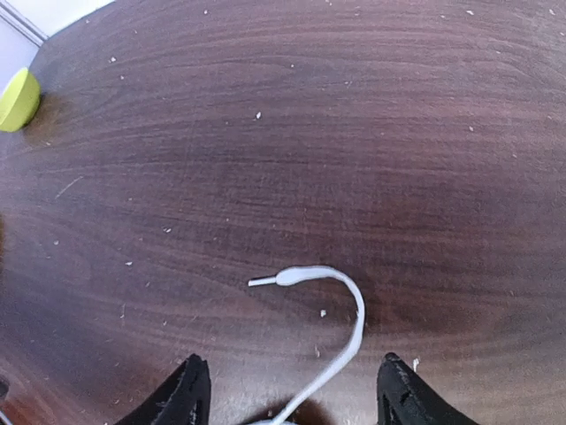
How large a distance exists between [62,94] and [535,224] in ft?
1.823

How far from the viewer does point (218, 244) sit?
0.205 meters

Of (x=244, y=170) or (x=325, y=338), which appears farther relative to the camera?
(x=244, y=170)

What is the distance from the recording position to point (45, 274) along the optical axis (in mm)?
249

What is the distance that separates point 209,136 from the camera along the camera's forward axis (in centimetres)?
23.1

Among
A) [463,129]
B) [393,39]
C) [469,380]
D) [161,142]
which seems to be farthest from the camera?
[161,142]

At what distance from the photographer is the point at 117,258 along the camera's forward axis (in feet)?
0.742

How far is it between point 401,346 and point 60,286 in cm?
31.0

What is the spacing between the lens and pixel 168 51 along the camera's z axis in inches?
10.98

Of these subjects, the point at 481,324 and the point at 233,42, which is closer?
the point at 481,324

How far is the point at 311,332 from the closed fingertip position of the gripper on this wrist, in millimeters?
87

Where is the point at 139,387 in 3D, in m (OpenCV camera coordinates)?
(-0.119, 0.142, 0.192)

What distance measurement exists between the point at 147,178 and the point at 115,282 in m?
0.094

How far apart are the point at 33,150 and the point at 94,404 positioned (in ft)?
1.137

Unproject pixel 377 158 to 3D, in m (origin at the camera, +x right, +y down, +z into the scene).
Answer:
(0.060, -0.034, 0.192)

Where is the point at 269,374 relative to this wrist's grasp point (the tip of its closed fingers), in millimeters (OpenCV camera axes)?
(-13, 51, 82)

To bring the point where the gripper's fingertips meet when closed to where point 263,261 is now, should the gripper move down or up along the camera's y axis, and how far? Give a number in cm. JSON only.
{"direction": "up", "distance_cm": 2.1}

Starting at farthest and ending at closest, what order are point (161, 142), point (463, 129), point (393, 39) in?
point (161, 142)
point (393, 39)
point (463, 129)

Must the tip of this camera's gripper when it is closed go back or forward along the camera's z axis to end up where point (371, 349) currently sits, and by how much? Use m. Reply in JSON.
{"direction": "forward", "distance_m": 0.071}

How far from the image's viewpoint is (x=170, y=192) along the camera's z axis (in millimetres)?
227

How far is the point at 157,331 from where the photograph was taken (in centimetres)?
20.0

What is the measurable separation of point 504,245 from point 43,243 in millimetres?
428

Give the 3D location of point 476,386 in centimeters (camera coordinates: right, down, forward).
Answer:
(11.7, 10.9, 13.9)

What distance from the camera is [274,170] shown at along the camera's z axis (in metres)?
0.209

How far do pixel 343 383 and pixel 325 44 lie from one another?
0.256 meters

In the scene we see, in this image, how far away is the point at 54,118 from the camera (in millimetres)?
319

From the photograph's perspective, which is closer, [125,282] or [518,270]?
[518,270]
